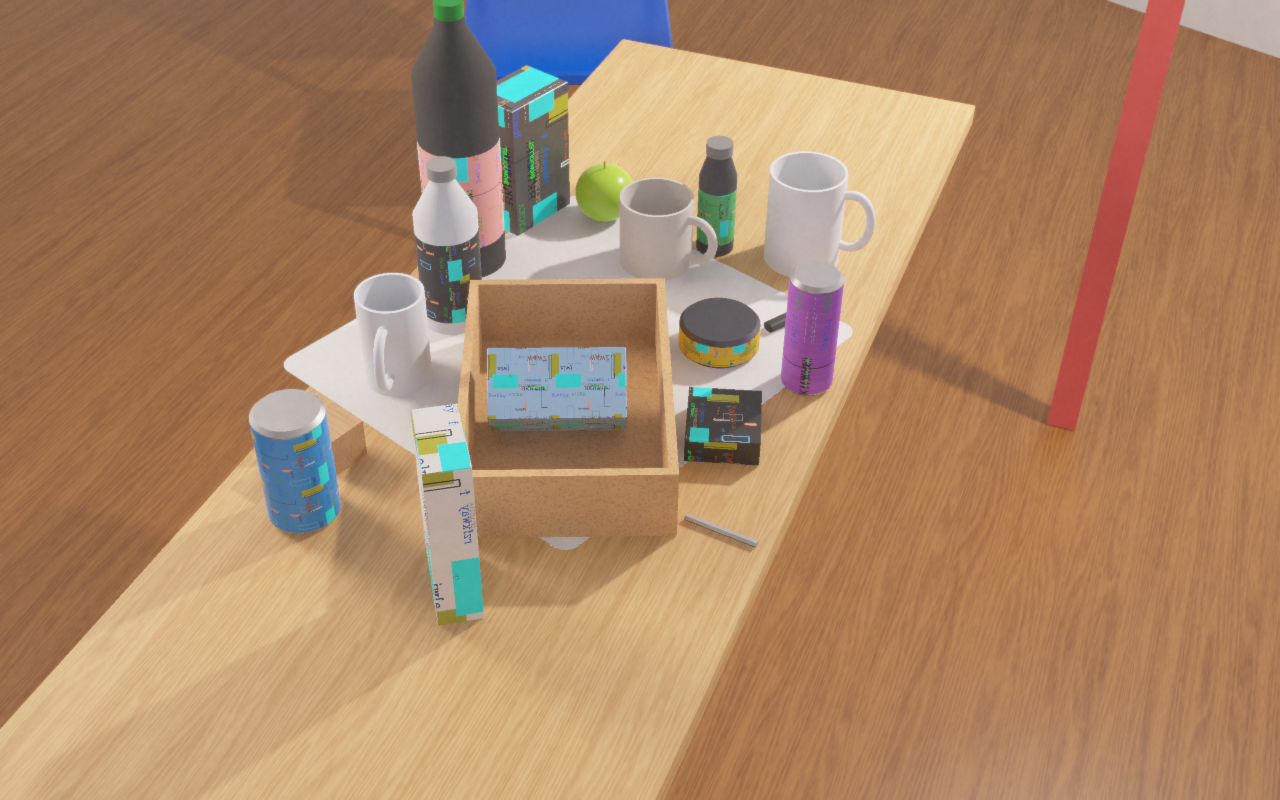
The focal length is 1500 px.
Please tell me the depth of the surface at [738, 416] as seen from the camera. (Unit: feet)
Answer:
It's about 4.8 ft away.
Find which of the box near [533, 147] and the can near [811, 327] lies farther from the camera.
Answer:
The box is further away.
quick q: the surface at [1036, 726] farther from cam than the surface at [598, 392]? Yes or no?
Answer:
Yes
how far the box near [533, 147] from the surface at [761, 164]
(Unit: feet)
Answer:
That's roughly 1.1 ft.
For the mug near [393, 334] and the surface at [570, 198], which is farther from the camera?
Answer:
That's the surface at [570, 198].
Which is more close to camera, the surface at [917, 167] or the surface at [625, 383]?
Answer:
The surface at [625, 383] is closer.
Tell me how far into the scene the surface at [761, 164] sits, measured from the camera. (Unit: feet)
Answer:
It's 6.2 ft away.
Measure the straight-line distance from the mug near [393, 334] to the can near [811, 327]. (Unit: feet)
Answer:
I get 1.3 ft.
